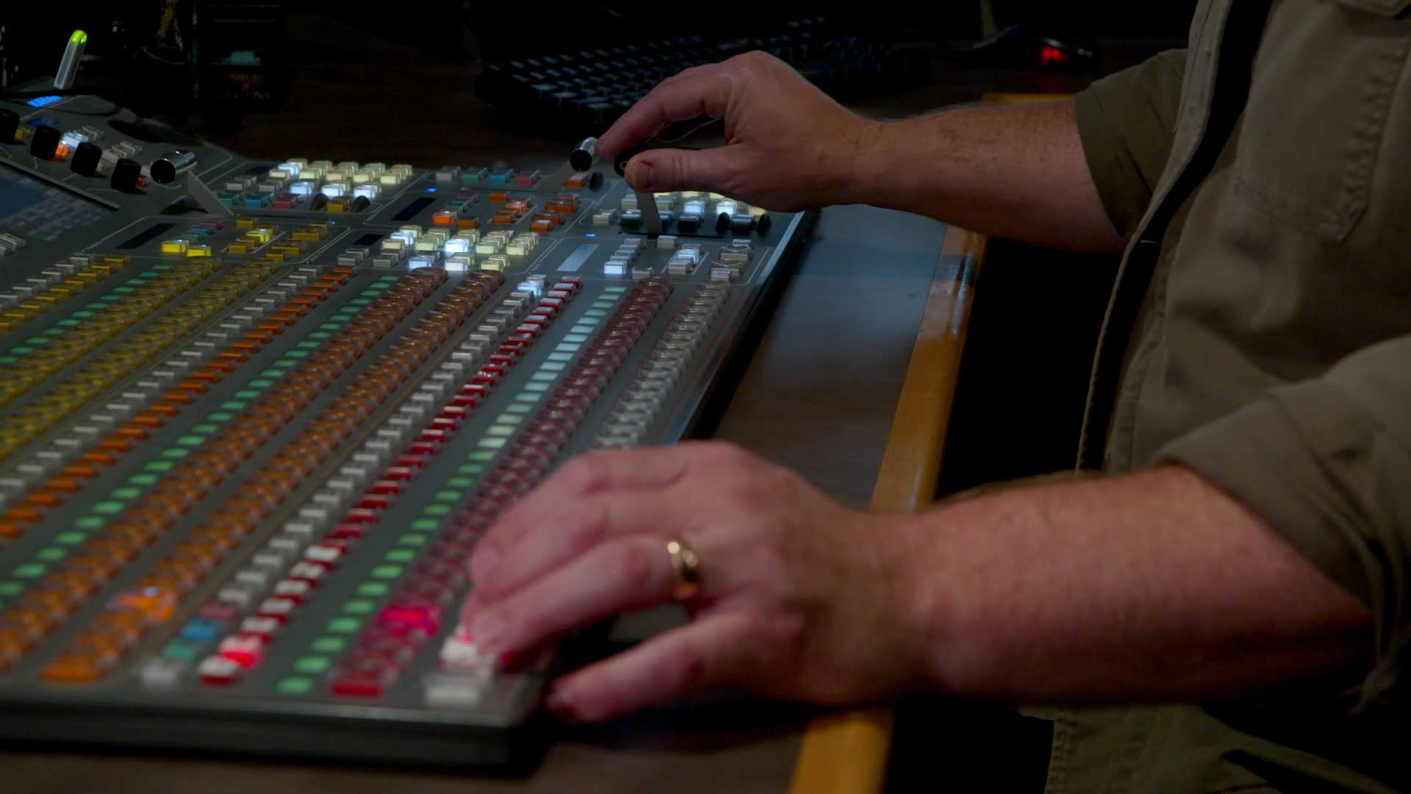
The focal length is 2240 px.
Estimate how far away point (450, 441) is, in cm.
106.6
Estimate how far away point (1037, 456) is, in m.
1.91
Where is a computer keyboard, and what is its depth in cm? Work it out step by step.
Position in the image: (653, 61)
Endpoints: (476, 90), (920, 53)
Size in pixels = sqrt((920 - 476)**2 + (90 - 53)**2) = 446 px
True size ~ 37.0 cm
Depth = focal length * true size / size in pixels = 2240 * 37.0 / 446 = 185.8 cm
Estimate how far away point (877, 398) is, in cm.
120.2
